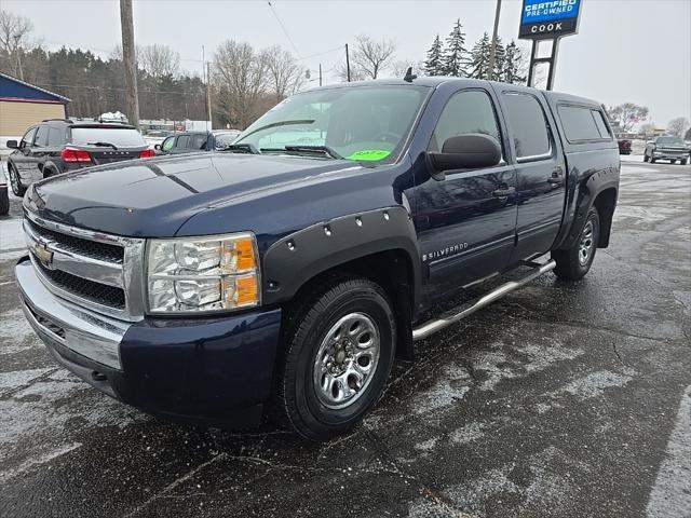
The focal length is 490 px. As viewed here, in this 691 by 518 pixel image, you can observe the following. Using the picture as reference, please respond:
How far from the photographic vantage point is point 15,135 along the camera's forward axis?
33.2m

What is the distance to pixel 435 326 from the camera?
120 inches

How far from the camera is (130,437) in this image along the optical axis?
8.37 feet

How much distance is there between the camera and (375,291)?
256 cm

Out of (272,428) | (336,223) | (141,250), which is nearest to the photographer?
(141,250)

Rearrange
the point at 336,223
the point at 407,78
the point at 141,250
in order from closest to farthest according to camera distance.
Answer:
1. the point at 141,250
2. the point at 336,223
3. the point at 407,78

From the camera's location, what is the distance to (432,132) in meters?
2.96

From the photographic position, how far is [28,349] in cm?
354

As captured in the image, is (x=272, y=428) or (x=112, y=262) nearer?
(x=112, y=262)

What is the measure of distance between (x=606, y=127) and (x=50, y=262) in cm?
570

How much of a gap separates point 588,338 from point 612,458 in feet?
5.63

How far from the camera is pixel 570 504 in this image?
216cm

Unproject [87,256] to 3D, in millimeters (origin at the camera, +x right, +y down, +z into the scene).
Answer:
(-1110, -12, 2105)

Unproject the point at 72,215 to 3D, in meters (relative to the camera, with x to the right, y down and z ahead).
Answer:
(-1.22, -0.20, 2.18)

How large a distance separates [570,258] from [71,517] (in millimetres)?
4973

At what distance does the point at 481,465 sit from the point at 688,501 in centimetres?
90

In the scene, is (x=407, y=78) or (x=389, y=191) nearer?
(x=389, y=191)

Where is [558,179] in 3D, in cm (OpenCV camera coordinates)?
(186, -69, 427)

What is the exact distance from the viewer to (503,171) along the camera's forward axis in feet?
11.5

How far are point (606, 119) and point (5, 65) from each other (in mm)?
74275

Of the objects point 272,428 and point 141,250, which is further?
point 272,428

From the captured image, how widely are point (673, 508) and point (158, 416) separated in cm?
228

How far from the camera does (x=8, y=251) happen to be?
6.14 metres
